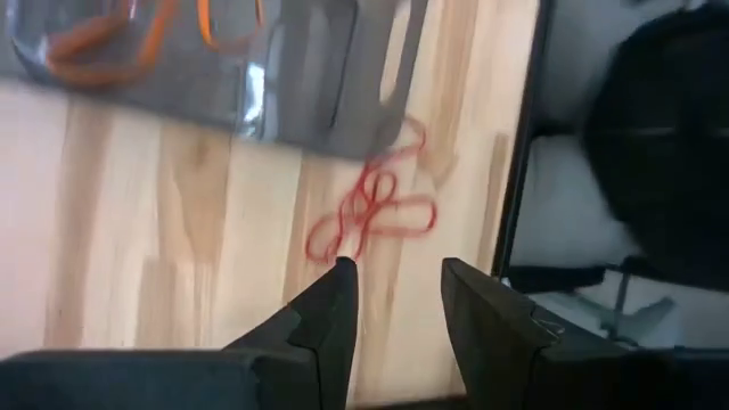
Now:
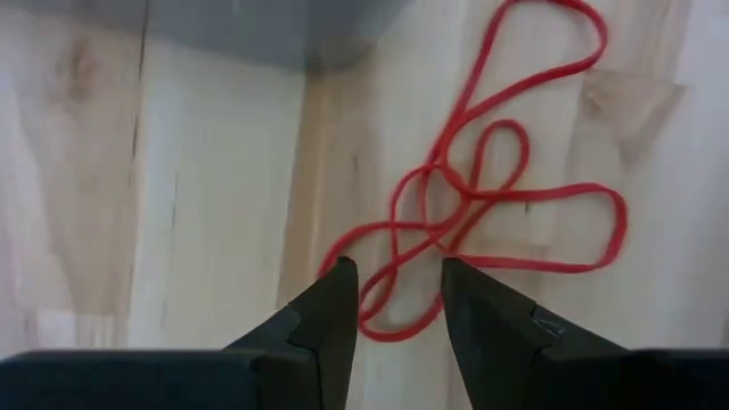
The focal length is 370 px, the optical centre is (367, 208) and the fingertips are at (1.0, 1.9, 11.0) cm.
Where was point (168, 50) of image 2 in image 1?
[242, 143]
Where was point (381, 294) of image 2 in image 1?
[335, 247]
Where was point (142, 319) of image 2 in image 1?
[226, 264]
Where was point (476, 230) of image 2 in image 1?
[375, 217]
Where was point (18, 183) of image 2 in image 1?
[172, 203]
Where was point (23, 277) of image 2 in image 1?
[171, 246]
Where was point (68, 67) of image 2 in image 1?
[196, 151]
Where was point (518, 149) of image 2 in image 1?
[392, 183]
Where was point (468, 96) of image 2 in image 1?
[370, 162]
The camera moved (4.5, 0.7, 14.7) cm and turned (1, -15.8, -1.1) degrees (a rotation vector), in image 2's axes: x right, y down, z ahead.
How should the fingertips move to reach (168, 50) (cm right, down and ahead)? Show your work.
In image 1: (242, 143)
Lens distortion: small
Corrected for the turn = (242, 143) rotated by (-1, 15.8, 1.1) degrees = (350, 152)
Shift in x = 350 - 168 = 182 px
Pixels from centre = 350 - 367 = -17 px
Depth = (focal length * move right - pixels from centre * move ahead) / shift = (370 * 4.5 - (-17) * 14.7) / 182 = (1665 - (-249.9)) / 182 = 1914.9 / 182 = 10.5 cm
Right of the camera = (x - centre x) * depth / focal length = (168 - 367) * 10.5 / 370 = -5.6 cm
Down from the camera = (y - centre y) * depth / focal length = (50 - 208) * 10.5 / 370 = -4.5 cm
From the fingertips = (right, down, depth) - fingertips = (-5.6, -4.5, 10.5) - (1.0, 1.9, 11.0) = (-6.6, -6.4, -0.5) cm
Between the fingers? no
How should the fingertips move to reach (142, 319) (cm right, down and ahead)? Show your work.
In image 1: (226, 264)
Lens distortion: small
Corrected for the turn = (226, 264) rotated by (-1, 15.8, 1.1) degrees = (333, 265)
Shift in x = 333 - 142 = 191 px
Pixels from centre = 333 - 367 = -34 px
Depth = (focal length * move right - pixels from centre * move ahead) / shift = (370 * 4.5 - (-34) * 14.7) / 191 = (1665 - (-499.8)) / 191 = 2164.8 / 191 = 11.3 cm
Right of the camera = (x - centre x) * depth / focal length = (142 - 367) * 11.3 / 370 = -6.9 cm
Down from the camera = (y - centre y) * depth / focal length = (319 - 208) * 11.3 / 370 = 3.4 cm
From the fingertips = (right, down, depth) - fingertips = (-6.9, 3.4, 11.3) - (1.0, 1.9, 11.0) = (-7.9, 1.5, 0.3) cm
Between the fingers? no
